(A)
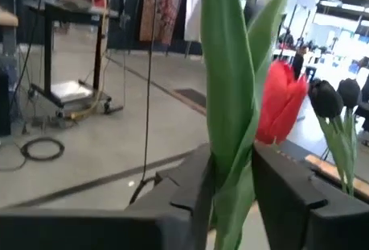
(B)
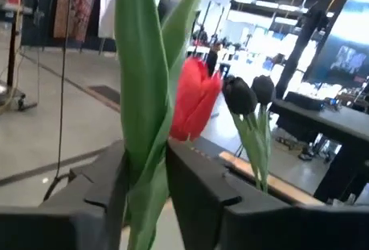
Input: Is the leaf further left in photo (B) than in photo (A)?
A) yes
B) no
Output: A
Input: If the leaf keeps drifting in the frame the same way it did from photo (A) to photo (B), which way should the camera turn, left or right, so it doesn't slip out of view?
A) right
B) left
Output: B
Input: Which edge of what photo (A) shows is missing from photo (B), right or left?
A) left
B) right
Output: A
